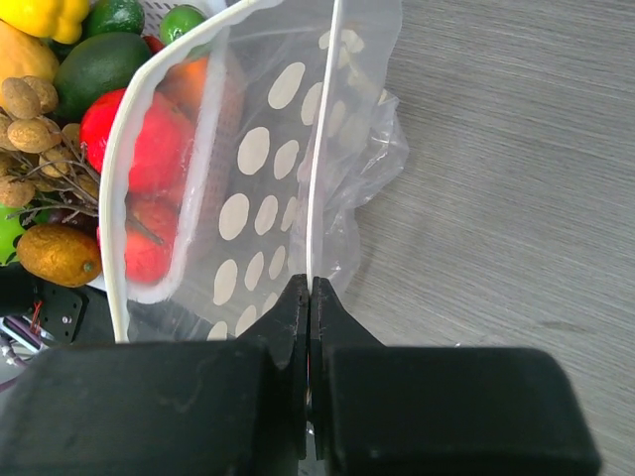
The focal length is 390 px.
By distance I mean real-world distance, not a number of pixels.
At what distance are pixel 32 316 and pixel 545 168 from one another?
61.4cm

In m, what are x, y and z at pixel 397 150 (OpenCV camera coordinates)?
(0.070, -0.078, 0.348)

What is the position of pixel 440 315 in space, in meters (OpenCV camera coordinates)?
(0.109, 0.071, 0.349)

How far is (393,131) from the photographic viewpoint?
34.3 centimetres

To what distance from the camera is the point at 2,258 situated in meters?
0.33

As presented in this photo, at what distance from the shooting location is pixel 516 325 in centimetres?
32.9

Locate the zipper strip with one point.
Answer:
[322,129]

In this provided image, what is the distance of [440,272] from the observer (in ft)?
1.14

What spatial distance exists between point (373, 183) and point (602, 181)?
0.18 metres

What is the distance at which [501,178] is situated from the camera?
1.079ft

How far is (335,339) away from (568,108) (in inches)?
12.86

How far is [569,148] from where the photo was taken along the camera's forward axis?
0.31m

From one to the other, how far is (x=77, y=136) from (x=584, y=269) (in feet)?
1.38

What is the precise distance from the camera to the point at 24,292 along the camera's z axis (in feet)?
1.57

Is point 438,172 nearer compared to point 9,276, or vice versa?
point 438,172

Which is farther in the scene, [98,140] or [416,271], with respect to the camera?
[416,271]

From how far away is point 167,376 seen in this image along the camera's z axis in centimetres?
3.3

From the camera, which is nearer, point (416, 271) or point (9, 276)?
point (416, 271)
